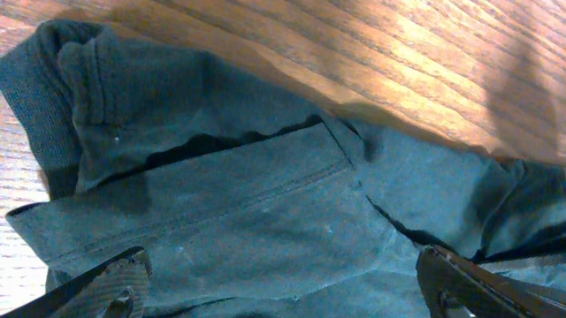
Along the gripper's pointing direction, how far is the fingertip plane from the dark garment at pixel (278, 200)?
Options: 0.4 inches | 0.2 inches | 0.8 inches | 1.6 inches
1.6 inches

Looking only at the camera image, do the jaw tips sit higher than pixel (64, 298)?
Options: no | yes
yes

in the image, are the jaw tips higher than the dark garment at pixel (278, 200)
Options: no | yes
no

